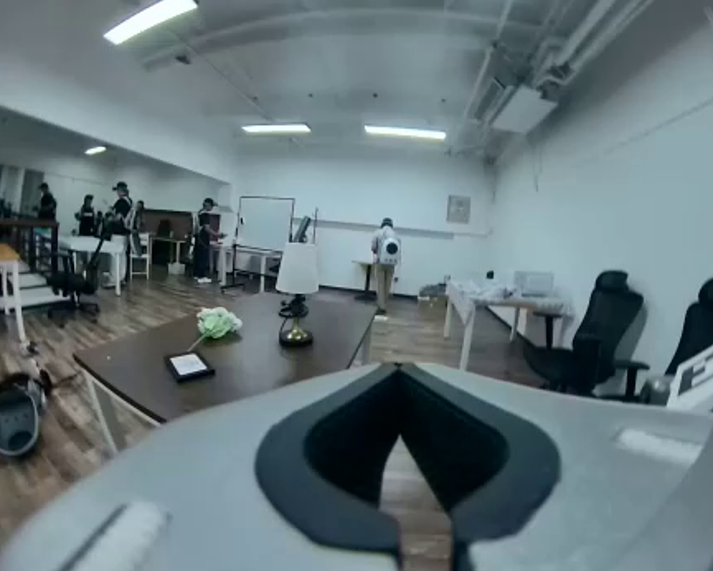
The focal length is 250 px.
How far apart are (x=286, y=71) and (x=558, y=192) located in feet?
12.27

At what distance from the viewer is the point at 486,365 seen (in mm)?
2190

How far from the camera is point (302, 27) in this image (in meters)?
1.70

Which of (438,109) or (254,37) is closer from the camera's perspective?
(254,37)

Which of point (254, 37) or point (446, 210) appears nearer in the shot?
point (254, 37)

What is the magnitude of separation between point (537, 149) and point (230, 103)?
4.89 m

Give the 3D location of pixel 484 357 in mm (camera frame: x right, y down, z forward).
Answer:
(1274, 774, 2343)

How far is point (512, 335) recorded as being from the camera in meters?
2.74

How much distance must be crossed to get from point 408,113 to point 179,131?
3800mm

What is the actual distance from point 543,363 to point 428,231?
11.390 feet

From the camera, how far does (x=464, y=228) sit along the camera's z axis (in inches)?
167.27

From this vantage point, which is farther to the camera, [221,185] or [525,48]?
[221,185]

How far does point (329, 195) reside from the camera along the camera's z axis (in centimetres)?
453.6

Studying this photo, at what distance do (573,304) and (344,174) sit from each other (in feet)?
13.62

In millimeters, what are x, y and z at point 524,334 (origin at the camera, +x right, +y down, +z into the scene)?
(2045, 678, 2707)

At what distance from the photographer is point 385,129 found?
2971 mm

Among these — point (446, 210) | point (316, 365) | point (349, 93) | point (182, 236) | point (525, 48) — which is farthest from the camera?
point (182, 236)

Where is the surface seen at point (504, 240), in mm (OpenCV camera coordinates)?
(2341, -670, 3483)

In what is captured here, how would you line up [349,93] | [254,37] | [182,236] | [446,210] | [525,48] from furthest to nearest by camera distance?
[182,236] → [446,210] → [349,93] → [254,37] → [525,48]

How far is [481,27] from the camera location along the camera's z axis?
4.271 feet

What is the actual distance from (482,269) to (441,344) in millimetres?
2334

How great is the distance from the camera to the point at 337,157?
171.68 inches

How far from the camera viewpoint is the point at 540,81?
1.35m
